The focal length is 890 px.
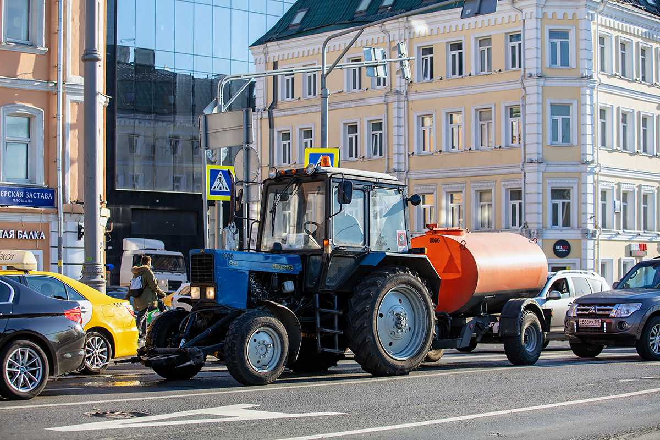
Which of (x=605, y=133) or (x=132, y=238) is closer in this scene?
(x=605, y=133)

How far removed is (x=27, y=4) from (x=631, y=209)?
2832 centimetres

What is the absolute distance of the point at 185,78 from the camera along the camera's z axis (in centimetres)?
5294

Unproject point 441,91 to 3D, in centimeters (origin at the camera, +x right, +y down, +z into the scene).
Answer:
(518, -597, 4116)

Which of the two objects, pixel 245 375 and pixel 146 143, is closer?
pixel 245 375

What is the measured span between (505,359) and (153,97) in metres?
39.0

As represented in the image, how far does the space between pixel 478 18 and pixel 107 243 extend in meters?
23.7

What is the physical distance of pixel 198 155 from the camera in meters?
53.8

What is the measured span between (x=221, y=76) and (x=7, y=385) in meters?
45.5

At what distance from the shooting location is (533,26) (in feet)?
126

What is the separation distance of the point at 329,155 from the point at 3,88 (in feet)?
30.4

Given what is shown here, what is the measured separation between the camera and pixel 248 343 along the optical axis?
435 inches

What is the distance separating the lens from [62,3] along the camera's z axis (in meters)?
24.4

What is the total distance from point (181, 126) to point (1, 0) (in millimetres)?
29376

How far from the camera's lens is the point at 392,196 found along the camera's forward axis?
13.7 metres

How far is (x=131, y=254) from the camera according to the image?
4591 centimetres

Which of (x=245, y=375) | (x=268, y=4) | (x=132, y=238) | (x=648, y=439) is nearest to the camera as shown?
(x=648, y=439)

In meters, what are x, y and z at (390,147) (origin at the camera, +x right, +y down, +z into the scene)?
(2.92, -3.48, 42.69)

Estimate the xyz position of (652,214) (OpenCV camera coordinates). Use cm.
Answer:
(1521, -25, 4197)

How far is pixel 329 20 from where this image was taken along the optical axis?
151ft

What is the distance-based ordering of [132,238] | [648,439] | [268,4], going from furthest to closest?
1. [268,4]
2. [132,238]
3. [648,439]

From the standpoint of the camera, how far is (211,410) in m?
9.12

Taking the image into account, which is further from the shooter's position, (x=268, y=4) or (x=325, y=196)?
(x=268, y=4)
